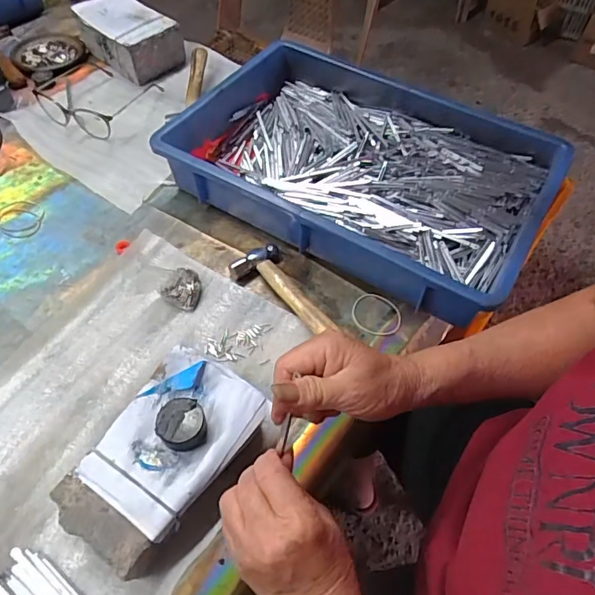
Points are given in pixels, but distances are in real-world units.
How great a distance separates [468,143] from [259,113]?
28.1 centimetres

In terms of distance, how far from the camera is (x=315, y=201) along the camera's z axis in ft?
1.847

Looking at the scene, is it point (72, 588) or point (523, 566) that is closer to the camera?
point (523, 566)

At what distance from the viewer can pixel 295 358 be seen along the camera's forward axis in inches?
12.57

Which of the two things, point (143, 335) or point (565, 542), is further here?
point (143, 335)

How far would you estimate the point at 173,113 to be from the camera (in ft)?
2.204

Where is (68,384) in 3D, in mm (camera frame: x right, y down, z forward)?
(-214, 81, 446)

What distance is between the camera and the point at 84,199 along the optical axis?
59.6 centimetres

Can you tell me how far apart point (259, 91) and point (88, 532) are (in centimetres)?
56.3

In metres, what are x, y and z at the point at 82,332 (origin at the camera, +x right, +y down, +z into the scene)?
(-0.218, 0.036, 0.485)

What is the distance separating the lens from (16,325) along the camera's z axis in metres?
0.491

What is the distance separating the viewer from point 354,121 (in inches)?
24.85

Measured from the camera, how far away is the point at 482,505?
1.093 ft

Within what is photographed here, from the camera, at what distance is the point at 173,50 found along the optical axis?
2.371 ft

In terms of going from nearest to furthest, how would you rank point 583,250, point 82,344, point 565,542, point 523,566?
point 565,542 < point 523,566 < point 82,344 < point 583,250

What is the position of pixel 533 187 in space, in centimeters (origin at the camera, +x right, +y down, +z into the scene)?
(27.4, -12.8, 55.3)

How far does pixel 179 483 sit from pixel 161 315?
0.622ft

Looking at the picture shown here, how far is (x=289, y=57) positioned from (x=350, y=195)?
24.0cm

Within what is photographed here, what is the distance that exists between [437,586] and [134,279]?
1.205ft

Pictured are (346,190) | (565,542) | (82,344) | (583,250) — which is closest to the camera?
(565,542)

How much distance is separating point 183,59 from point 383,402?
65.9cm

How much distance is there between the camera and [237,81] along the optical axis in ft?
2.040

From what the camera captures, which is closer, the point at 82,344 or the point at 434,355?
the point at 434,355
